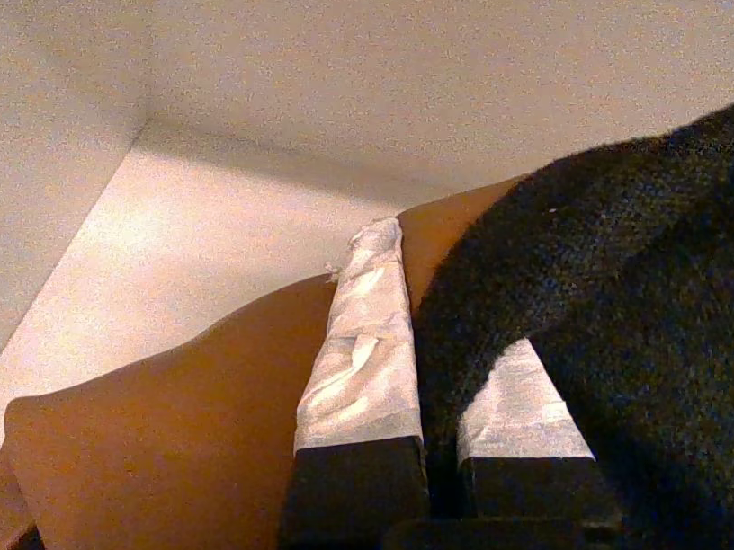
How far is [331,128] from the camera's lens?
54.1 cm

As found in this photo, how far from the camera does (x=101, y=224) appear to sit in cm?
42.5

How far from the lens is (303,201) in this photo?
1.701 feet

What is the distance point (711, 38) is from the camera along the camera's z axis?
486mm

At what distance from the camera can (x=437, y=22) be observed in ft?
1.549

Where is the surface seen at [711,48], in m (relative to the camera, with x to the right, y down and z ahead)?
(0.290, -0.191, 0.492)

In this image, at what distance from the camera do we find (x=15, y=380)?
314 millimetres

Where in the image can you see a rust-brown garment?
(184,423)

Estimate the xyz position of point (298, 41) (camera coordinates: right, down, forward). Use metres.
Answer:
(-0.057, -0.194, 0.483)

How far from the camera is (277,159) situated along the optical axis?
0.545m

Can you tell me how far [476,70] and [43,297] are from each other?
1.245ft

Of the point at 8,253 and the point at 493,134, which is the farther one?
the point at 493,134

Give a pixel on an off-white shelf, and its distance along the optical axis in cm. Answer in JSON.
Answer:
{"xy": [174, 234], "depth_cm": 45.0}

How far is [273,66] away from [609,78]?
0.291 metres

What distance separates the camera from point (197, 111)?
52.4cm

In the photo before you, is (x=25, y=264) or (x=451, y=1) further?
(x=451, y=1)

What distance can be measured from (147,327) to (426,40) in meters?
0.316

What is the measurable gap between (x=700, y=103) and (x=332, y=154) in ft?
1.106
